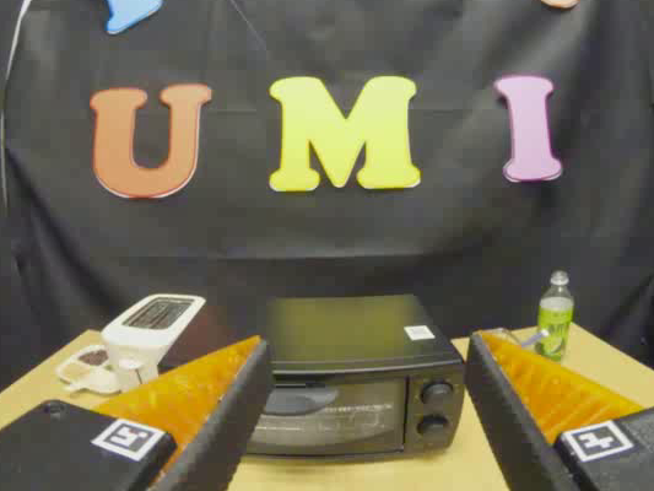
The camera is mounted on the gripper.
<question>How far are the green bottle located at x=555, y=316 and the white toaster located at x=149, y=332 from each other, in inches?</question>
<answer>22.9</answer>
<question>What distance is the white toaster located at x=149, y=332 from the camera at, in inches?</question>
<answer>19.8</answer>
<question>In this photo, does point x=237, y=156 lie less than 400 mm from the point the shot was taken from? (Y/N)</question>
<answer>N</answer>
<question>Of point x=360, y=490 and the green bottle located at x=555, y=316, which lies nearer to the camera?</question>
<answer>point x=360, y=490</answer>
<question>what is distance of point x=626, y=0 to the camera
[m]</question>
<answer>0.728</answer>
